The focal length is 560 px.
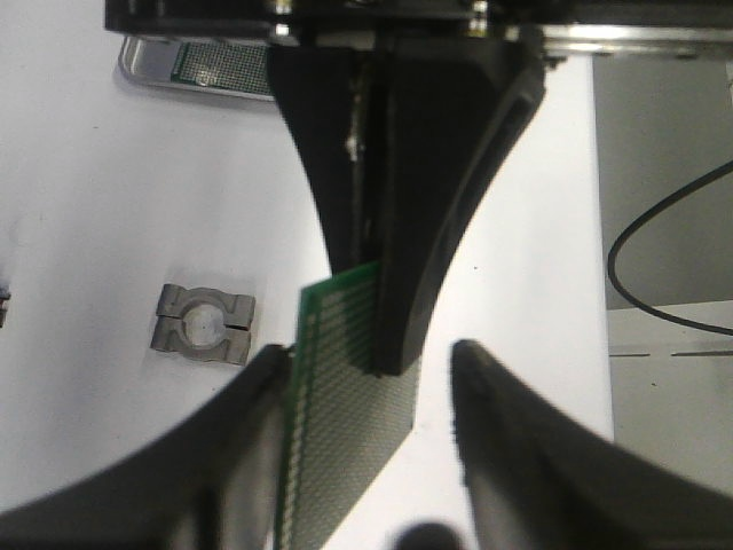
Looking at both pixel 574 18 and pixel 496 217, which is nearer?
pixel 574 18

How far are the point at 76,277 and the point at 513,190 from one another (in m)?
0.27

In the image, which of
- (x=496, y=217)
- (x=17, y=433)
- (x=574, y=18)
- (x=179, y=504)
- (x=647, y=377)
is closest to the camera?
(x=179, y=504)

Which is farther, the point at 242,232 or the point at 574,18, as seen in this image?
the point at 242,232

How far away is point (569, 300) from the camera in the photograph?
0.35 meters

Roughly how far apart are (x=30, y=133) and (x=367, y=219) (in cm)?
32.4

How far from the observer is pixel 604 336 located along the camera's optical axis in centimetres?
34.5

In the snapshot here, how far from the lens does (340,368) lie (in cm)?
11.0

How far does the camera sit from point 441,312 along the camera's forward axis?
1.118 ft

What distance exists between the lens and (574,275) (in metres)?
0.35

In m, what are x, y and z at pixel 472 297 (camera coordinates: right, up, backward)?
(0.065, -0.029, -0.345)

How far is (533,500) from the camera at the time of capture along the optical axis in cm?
7.6

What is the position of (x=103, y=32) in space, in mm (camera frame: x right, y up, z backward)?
(-178, 146, -382)

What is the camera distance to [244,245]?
0.34m

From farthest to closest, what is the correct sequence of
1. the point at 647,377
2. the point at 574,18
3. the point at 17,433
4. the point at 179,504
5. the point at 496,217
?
1. the point at 647,377
2. the point at 496,217
3. the point at 17,433
4. the point at 574,18
5. the point at 179,504

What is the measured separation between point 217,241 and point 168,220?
32mm

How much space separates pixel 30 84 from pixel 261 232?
181 mm

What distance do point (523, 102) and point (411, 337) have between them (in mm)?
54

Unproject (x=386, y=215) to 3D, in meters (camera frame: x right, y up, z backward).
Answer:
(0.004, 0.007, -0.115)

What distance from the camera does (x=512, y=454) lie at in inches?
3.32

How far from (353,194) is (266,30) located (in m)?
0.04

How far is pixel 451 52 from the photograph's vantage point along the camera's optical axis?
0.311 feet

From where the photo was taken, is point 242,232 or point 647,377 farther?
point 647,377
